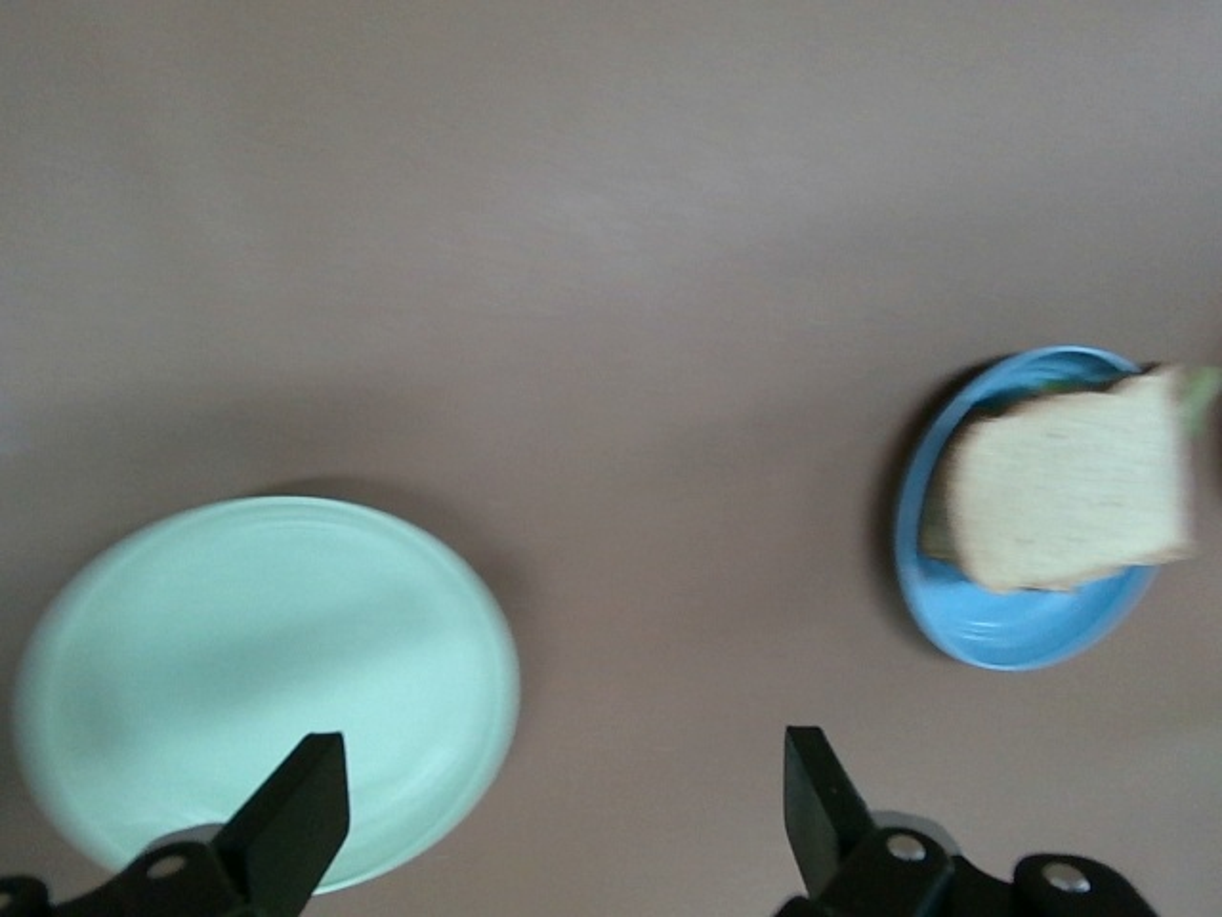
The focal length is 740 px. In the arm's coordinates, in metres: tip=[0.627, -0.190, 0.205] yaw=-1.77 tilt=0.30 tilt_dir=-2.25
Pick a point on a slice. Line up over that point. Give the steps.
Slice: at (1058, 491)
Going straight down, the gripper lands at: (480, 501)
Offset right in the picture: about 0.314 m
Offset up in the picture: about -0.013 m
Picture right, in the arm's axes = (cos(yaw), sin(yaw)) = (cos(-1.77), sin(-1.77)) = (-0.198, -0.980)
Picture up, in the arm's axes = (-sin(yaw), cos(yaw)) = (0.980, -0.198)
Move = offset right * picture right + offset up * picture up = 0.314 * (-0.198, -0.980) + (-0.013) * (0.980, -0.198) = (-0.075, -0.305) m
New position = tip + move = (0.627, -0.190) + (-0.075, -0.305) = (0.552, -0.495) m
Distance to move = sqrt((-0.075)^2 + (-0.305)^2) = 0.314 m
Lined up before moving (within 0.02 m)? 0.314 >= 0.02, so no
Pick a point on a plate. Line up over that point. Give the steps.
Plate: at (249, 625)
Going straight down, the gripper lands at: (480, 501)
Offset right in the picture: about -0.110 m
Offset up in the picture: about -0.047 m
Picture right, in the arm's axes = (cos(yaw), sin(yaw)) = (cos(-1.77), sin(-1.77)) = (-0.198, -0.980)
Picture up, in the arm's axes = (-sin(yaw), cos(yaw)) = (0.980, -0.198)
Move = offset right * picture right + offset up * picture up = -0.110 * (-0.198, -0.980) + (-0.047) * (0.980, -0.198) = (-0.024, 0.117) m
New position = tip + move = (0.627, -0.190) + (-0.024, 0.117) = (0.603, -0.073) m
Distance to move = sqrt((-0.024)^2 + 0.117^2) = 0.119 m
Lined up before moving (within 0.02 m)? 0.119 >= 0.02, so no
